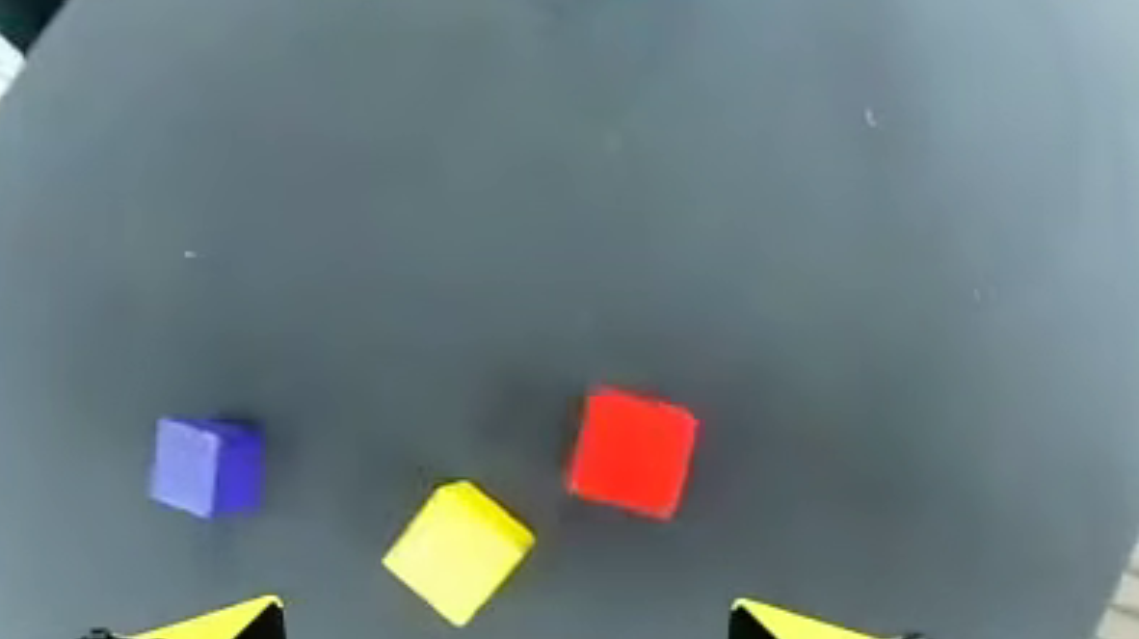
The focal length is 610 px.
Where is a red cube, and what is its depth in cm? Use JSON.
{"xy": [634, 449], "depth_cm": 16.4}
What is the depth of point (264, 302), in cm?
22.1
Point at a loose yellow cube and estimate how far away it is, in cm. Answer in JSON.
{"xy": [455, 550], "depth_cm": 17.0}
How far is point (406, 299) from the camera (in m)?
0.212
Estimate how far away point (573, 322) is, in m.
0.201
